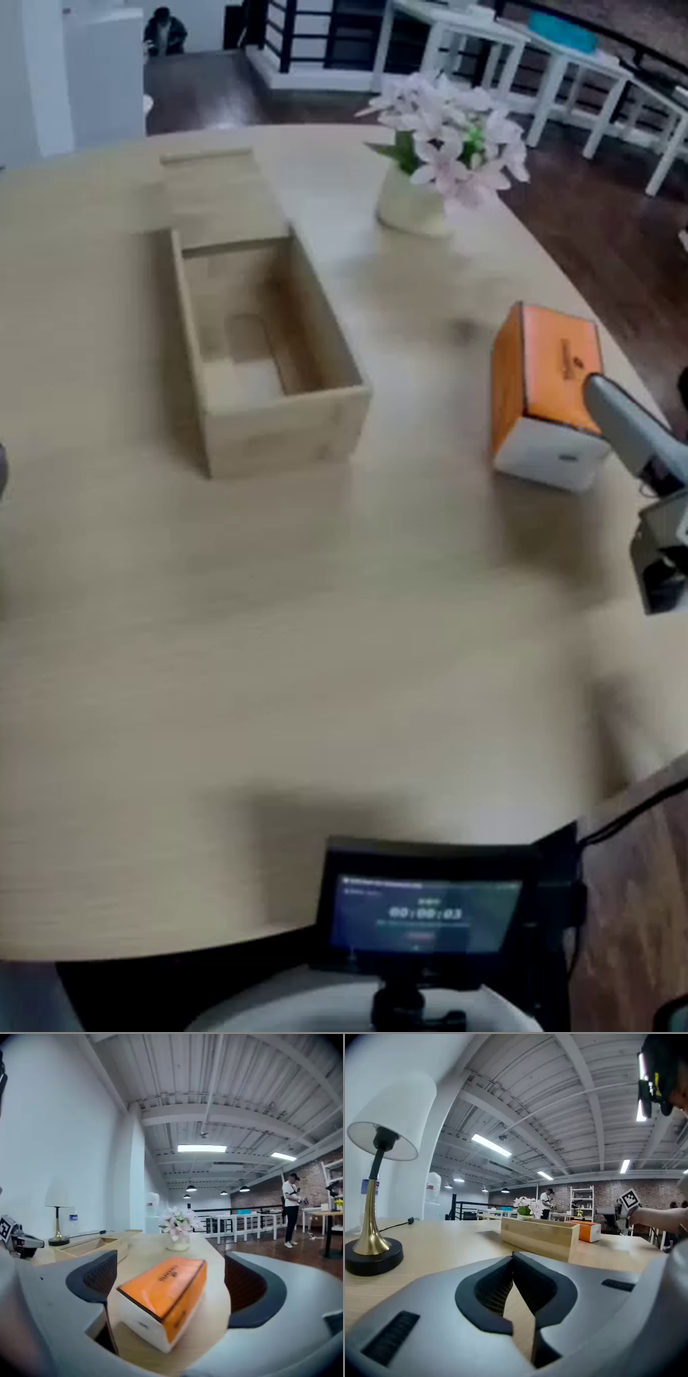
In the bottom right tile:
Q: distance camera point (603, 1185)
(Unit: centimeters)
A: 352.5 centimeters.
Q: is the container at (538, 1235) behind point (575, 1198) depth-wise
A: No.
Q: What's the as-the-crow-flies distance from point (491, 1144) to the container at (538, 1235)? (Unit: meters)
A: 2.446 meters.
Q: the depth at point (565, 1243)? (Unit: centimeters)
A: 21.5 centimeters.
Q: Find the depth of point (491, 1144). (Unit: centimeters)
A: 209.7 centimeters.
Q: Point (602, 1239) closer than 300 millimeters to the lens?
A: No.
